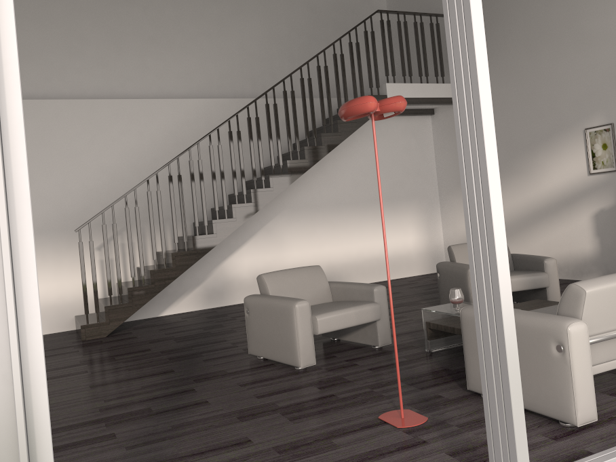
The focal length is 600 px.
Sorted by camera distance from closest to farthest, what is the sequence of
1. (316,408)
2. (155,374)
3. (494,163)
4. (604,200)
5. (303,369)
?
1. (494,163)
2. (316,408)
3. (303,369)
4. (155,374)
5. (604,200)

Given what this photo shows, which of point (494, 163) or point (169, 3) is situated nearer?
point (494, 163)

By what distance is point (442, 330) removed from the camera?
182 inches

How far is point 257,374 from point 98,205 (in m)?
4.33

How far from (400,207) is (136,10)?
207 inches

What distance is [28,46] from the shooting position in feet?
28.1

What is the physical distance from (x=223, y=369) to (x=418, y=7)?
7.73 m

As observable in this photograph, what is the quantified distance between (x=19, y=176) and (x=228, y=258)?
724 cm

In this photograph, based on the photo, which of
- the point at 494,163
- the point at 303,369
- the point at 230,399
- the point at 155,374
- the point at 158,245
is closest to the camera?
the point at 494,163

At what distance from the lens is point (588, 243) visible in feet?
25.0

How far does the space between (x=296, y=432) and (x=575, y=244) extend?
5.75 meters

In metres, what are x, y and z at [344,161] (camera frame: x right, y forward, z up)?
(0.59, 9.55, 1.12)

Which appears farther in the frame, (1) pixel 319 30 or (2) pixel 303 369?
(1) pixel 319 30

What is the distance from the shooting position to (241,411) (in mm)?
3828

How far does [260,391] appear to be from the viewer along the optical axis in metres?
4.24

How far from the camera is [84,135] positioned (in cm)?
793

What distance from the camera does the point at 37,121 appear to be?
7.70 meters

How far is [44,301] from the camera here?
25.3ft

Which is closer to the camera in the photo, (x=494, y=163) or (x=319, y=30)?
(x=494, y=163)

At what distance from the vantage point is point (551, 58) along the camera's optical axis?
25.6 ft

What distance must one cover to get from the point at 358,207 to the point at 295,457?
684cm

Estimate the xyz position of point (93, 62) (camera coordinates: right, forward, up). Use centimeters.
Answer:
(-321, 894, 253)

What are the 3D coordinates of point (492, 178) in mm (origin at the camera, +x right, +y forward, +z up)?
(667, 2157, 189)
